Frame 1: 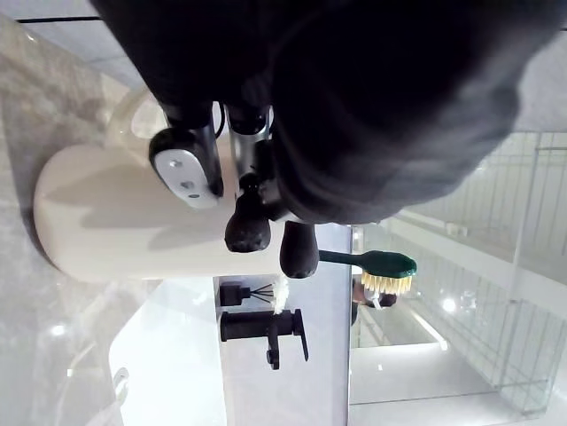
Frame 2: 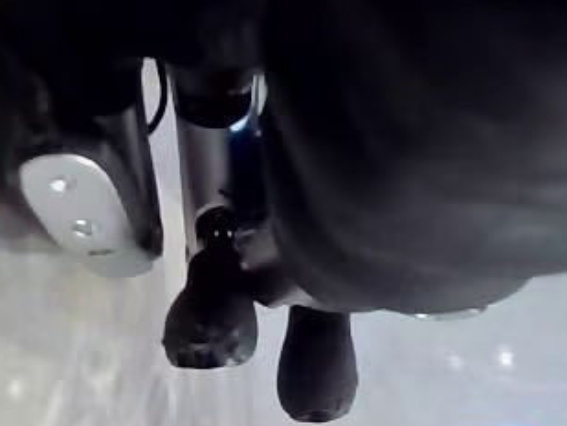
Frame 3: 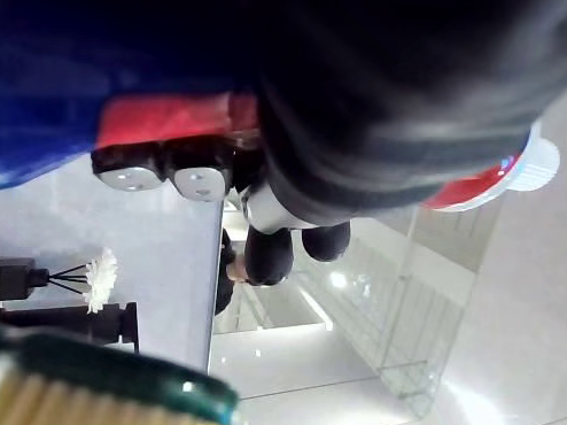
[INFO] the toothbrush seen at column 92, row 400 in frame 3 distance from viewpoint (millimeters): 71
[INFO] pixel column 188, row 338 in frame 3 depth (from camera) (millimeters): 601
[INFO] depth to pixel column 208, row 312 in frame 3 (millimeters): 601
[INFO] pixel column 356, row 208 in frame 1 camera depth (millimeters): 74
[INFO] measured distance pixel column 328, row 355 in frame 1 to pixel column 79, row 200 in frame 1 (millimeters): 691
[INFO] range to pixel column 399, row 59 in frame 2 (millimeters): 59
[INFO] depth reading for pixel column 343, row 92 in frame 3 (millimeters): 62
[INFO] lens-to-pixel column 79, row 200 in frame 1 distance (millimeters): 131
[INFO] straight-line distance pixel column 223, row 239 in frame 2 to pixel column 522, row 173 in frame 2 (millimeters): 56
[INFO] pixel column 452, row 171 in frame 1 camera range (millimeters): 60
